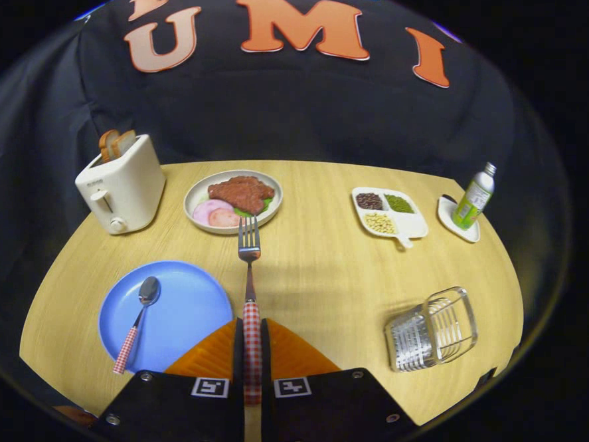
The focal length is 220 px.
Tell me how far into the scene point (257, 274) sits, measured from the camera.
321 mm.
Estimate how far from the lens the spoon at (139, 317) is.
217 mm.
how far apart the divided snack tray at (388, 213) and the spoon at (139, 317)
491 mm.
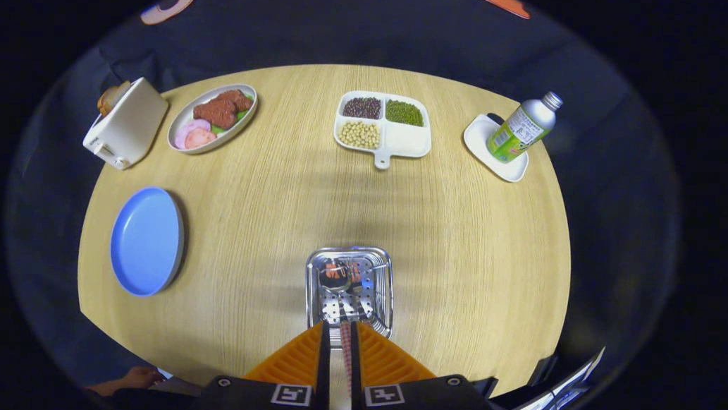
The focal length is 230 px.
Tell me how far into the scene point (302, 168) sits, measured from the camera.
336 mm.
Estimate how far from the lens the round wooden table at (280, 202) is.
312 mm.
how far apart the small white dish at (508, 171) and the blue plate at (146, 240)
659 mm.
